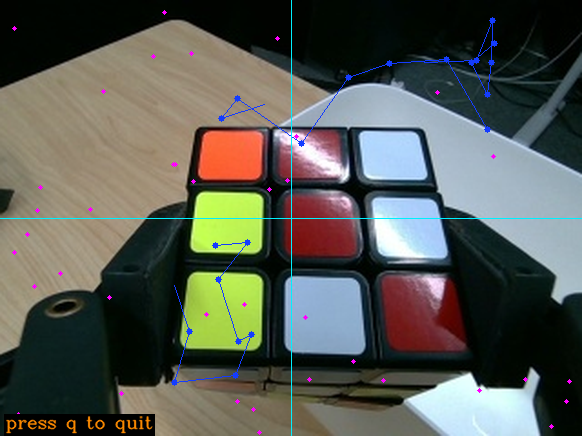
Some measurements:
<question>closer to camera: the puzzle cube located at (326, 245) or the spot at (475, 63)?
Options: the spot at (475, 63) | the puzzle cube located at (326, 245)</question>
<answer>the puzzle cube located at (326, 245)</answer>
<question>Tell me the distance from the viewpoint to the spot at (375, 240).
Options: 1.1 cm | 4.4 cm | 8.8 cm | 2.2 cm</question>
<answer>8.8 cm</answer>
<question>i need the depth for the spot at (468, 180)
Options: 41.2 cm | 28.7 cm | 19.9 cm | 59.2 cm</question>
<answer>28.7 cm</answer>
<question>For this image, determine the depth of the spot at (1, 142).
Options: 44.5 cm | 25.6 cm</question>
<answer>44.5 cm</answer>
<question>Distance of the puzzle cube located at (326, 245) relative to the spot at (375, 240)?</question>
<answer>1.1 cm</answer>
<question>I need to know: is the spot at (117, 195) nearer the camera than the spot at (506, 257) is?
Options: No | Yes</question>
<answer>No</answer>
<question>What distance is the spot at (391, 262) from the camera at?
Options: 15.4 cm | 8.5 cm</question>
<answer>8.5 cm</answer>
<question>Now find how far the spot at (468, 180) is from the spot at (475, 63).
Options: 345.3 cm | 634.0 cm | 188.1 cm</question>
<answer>188.1 cm</answer>
